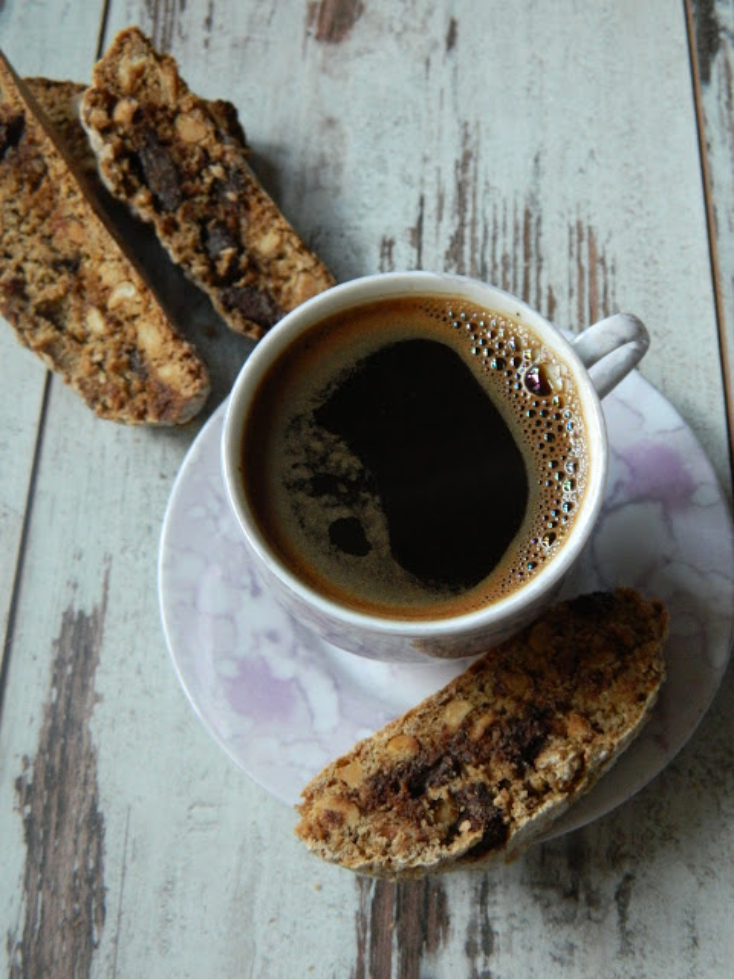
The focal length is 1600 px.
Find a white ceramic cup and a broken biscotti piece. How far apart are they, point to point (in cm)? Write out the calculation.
White ceramic cup: pixel (522, 603), depth ≈ 31.9 cm
Broken biscotti piece: pixel (494, 745), depth ≈ 34.8 cm
Offset in the image plane ≈ 3.3 cm
Depth offset = 34.8 − 31.9 = 2.9 cm
Total distance = √(offset in the image plane² + depth offset²) = √(3.3² + 2.9²) = 4.4 cm
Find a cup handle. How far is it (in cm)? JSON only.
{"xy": [612, 349], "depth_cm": 33.8}
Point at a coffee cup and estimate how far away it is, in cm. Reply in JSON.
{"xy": [421, 459], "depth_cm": 34.2}
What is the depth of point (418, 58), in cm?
44.6
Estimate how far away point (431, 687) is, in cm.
36.4
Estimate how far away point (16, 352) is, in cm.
42.3
